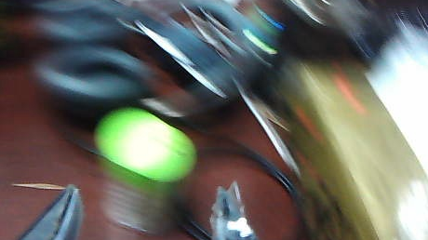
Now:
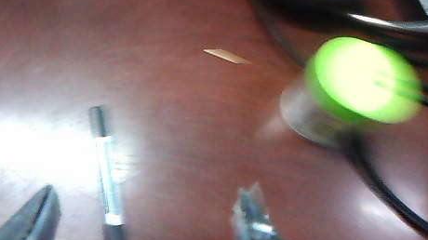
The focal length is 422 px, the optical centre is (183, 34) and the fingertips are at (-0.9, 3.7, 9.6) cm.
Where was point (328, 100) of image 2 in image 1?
[135, 176]
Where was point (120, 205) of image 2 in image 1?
out of view
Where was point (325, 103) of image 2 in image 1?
[136, 182]
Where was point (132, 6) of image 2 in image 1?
out of view
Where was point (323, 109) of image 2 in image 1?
[139, 190]
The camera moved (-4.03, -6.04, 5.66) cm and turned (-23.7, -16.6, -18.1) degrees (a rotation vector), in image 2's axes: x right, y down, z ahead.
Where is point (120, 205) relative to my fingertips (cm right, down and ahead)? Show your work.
In image 1: out of view, so can't triangulate
Estimated depth ≈ 28.0 cm
Right of the camera = (x − centre x) × depth / focal length = (120 − 183) × 28.0 / 422 = -4.2 cm
Down from the camera = (y − centre y) × depth / focal length = (205 − 34) × 28.0 / 422 = 11.3 cm
From the fingertips = (right, down, depth) − fingertips = (-4.2, 11.3, 28.0) − (-0.9, 3.7, 9.6) = (-3.3, 7.6, 18.4) cm
Between the fingers? no
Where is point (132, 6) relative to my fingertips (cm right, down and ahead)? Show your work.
In image 1: out of view, so can't triangulate
Estimated depth ≈ 35.2 cm
Right of the camera = (x − centre x) × depth / focal length = (132 − 183) × 35.2 / 422 = -4.3 cm
Down from the camera = (y − centre y) × depth / focal length = (6 − 34) × 35.2 / 422 = -2.3 cm
From the fingertips = (right, down, depth) − fingertips = (-4.3, -2.3, 35.2) − (-0.9, 3.7, 9.6) = (-3.4, -6.0, 25.6) cm
Between the fingers? no
